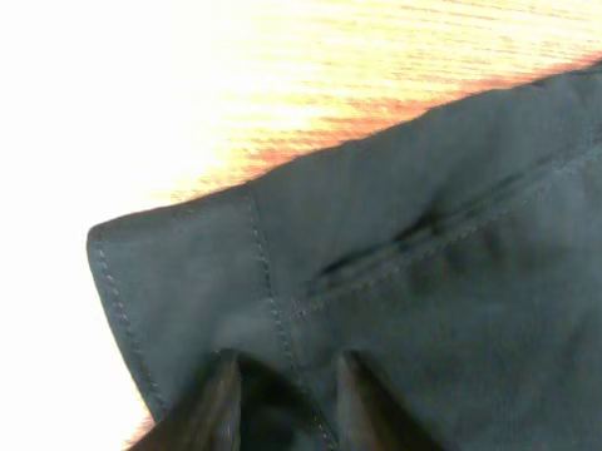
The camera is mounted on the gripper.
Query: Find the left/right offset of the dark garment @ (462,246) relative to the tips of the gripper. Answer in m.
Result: Close to 0.048m right.
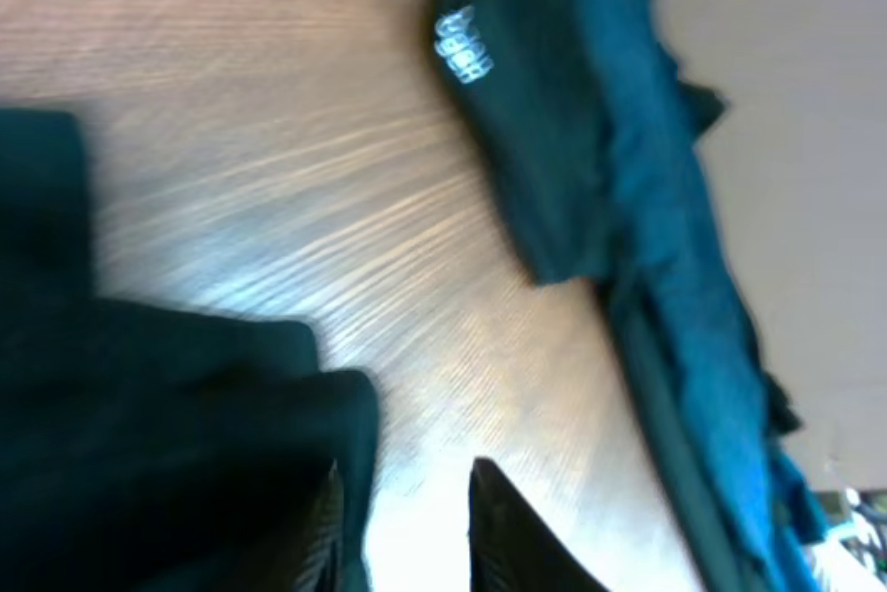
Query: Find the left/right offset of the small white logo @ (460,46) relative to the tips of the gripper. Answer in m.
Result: Close to 0.020m right.
